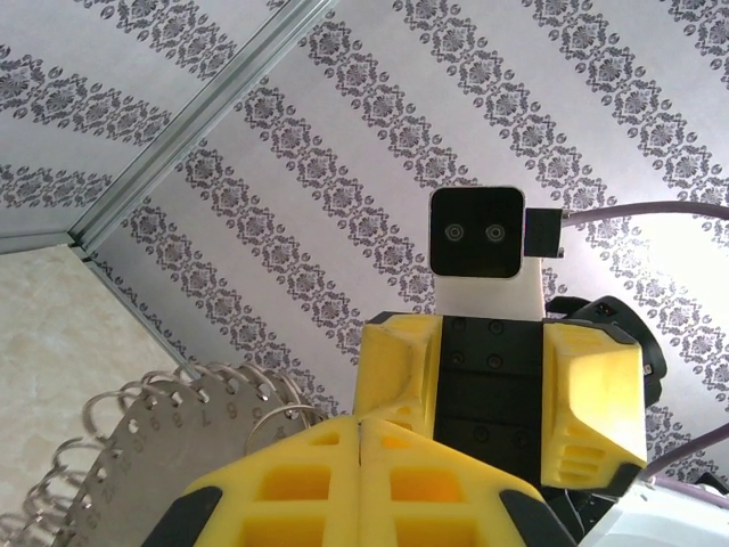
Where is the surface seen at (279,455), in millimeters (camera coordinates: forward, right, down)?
(74, -13, 30)

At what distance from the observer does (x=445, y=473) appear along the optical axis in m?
0.071

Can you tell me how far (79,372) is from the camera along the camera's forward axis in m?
0.509

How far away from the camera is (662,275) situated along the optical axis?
0.668 meters

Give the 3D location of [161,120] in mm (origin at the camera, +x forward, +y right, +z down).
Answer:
(641, -282, -226)

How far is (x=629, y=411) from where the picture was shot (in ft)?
0.396

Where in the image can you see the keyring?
(148, 439)

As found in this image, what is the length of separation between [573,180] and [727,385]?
16.01 inches

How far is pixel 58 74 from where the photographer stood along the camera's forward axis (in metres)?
0.437

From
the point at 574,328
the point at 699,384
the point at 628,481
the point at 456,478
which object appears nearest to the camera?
the point at 456,478

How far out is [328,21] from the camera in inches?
25.49

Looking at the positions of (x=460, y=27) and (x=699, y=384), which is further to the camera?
(x=699, y=384)

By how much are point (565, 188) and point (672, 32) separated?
246 mm

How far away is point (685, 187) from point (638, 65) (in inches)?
7.35

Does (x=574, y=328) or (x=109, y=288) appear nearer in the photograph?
(x=574, y=328)

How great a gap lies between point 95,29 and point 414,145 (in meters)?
0.417

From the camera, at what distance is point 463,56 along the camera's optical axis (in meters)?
0.640

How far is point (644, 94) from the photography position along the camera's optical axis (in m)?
0.626
